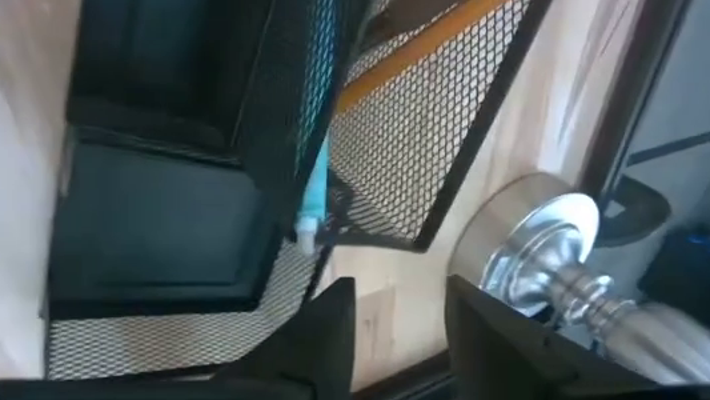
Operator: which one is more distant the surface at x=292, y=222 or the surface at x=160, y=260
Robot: Comparing the surface at x=160, y=260 and the surface at x=292, y=222, the more distant object is the surface at x=160, y=260.
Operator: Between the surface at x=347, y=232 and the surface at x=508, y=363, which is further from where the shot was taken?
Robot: Between the surface at x=508, y=363 and the surface at x=347, y=232, the one lying at greater depth is the surface at x=347, y=232.
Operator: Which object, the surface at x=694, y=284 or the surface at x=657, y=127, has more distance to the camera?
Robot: In terms of distance to the camera, between the surface at x=694, y=284 and the surface at x=657, y=127 the larger belongs to the surface at x=694, y=284.
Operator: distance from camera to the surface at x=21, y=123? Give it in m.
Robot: From where the picture was taken, the surface at x=21, y=123 is about 0.162 m away.
